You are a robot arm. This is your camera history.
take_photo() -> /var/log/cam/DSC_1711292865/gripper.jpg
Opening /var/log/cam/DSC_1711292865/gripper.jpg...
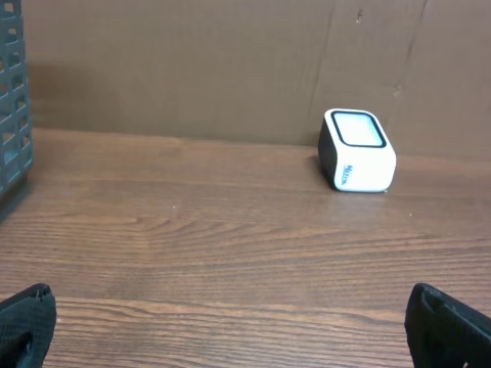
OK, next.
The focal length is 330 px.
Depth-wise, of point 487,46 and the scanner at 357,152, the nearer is the scanner at 357,152.
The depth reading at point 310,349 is 0.27 metres.
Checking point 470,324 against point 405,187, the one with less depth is point 470,324.
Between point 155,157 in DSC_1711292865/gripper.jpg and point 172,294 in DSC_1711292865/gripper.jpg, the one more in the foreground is point 172,294 in DSC_1711292865/gripper.jpg.
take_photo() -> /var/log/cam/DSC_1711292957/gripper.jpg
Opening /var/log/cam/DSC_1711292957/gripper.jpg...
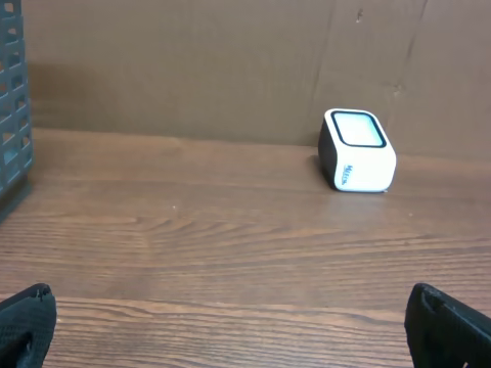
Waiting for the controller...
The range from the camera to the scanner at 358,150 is 0.48 metres.
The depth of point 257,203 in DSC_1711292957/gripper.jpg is 0.45 metres.
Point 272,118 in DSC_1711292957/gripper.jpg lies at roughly 0.61 metres from the camera.
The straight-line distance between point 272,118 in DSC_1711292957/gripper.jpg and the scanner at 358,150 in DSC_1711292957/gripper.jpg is 0.19 metres.
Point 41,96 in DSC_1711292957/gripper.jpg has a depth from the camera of 0.57 metres.
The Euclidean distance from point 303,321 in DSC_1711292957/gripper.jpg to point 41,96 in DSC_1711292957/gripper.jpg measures 0.57 metres.
